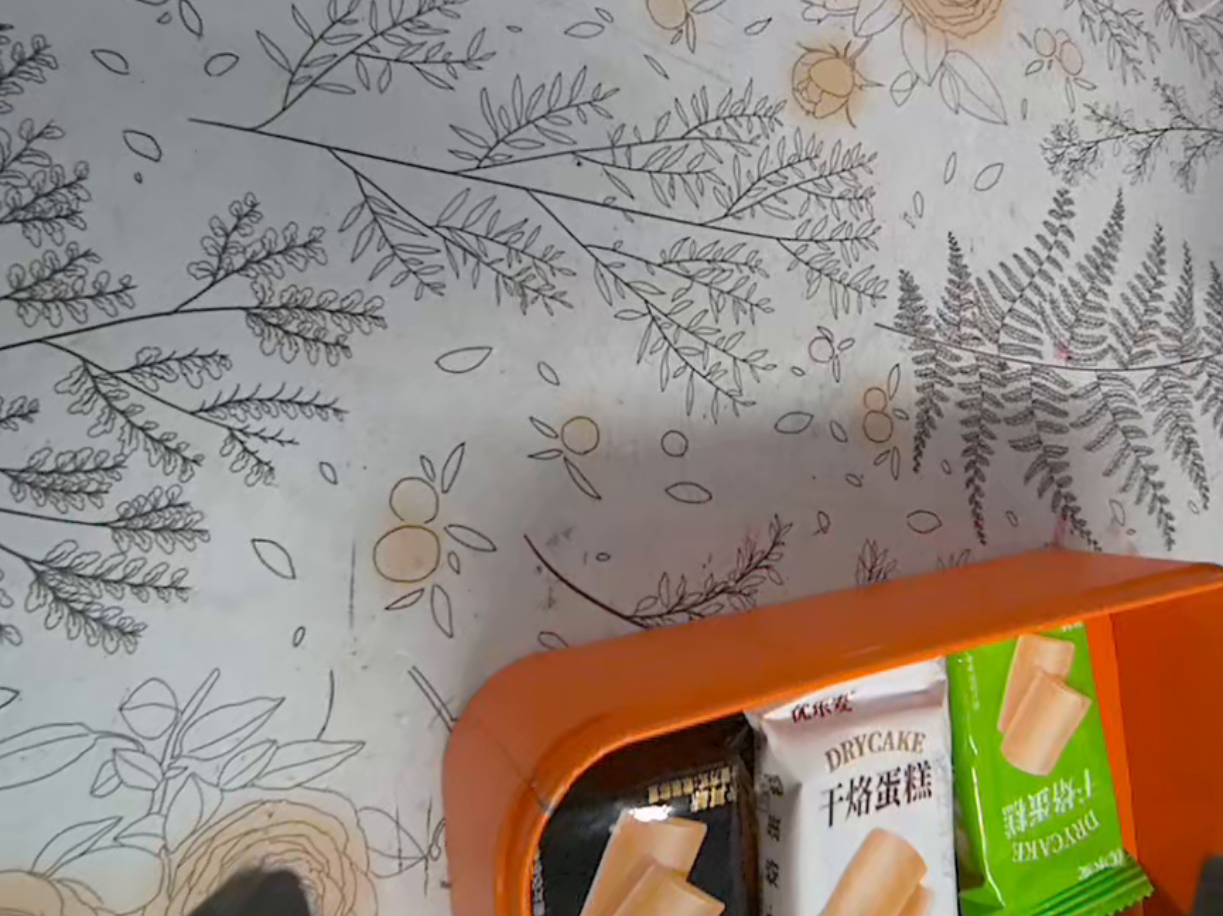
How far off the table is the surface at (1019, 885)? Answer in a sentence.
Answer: Relative to the table, the height of the surface at (1019, 885) is 1.9 centimetres.
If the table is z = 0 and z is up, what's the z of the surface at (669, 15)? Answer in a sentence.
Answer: The surface at (669, 15) is 0.0 centimetres above the table.
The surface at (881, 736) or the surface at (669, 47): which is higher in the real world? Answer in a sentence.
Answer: Of the surface at (881, 736) and the surface at (669, 47), the surface at (881, 736) is higher.
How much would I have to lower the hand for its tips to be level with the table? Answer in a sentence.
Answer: To bring its tips level with the table, the hand must descend 11.6 centimetres.
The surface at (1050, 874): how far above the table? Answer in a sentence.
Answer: The surface at (1050, 874) is 1.9 centimetres above the table.
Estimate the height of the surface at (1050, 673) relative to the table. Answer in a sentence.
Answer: Measured up from the table, the surface at (1050, 673) is at 1.8 centimetres.
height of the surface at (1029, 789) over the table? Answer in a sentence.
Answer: Measured up from the table, the surface at (1029, 789) is at 1.8 centimetres.
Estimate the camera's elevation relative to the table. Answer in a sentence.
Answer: The lens's height over the table is 20.5 centimetres.
